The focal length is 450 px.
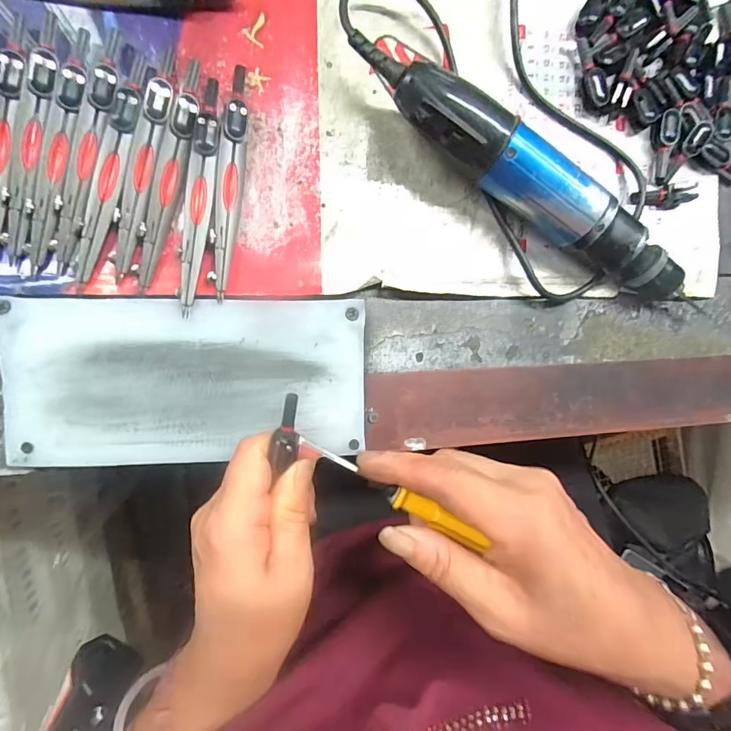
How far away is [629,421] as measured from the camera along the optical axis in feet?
1.004

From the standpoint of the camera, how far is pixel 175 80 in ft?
0.826

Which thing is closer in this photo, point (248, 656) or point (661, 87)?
point (248, 656)

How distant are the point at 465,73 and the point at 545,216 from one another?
10.9cm

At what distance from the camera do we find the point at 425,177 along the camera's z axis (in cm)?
28.2

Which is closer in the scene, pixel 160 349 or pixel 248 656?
pixel 248 656

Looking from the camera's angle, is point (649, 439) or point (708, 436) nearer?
point (649, 439)

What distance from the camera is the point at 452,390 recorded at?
0.289m

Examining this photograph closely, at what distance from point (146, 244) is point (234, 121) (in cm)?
8.5

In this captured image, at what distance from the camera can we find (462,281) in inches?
11.11

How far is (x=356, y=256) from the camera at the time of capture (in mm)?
273

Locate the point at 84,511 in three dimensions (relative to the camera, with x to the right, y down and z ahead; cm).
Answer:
(-35.6, 18.5, 56.8)

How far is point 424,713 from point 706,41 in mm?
450

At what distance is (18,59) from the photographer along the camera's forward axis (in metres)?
0.236

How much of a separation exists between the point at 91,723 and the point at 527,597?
0.781 feet

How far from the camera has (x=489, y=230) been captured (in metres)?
0.290

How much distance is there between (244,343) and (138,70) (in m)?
0.161

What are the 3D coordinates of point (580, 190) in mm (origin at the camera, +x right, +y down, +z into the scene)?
(122, -99, 254)

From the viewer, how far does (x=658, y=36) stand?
0.291m

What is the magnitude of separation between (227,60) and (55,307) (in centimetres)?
17.2

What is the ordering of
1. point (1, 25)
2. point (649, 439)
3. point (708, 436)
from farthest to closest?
1. point (708, 436)
2. point (649, 439)
3. point (1, 25)

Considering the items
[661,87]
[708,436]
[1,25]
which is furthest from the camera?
[708,436]

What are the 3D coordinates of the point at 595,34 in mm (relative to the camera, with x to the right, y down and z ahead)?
(149, -214, 291)
